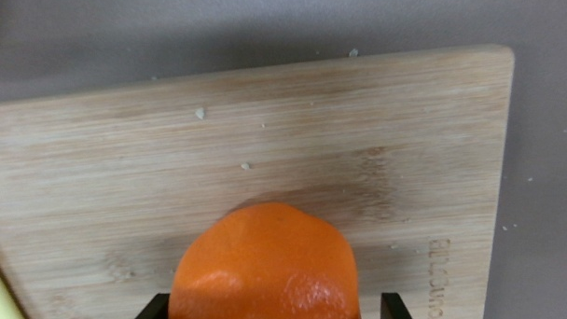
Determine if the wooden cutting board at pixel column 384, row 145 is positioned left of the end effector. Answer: nope
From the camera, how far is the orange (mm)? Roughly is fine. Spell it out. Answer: one hundred sixteen millimetres
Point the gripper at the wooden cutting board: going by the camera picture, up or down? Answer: up
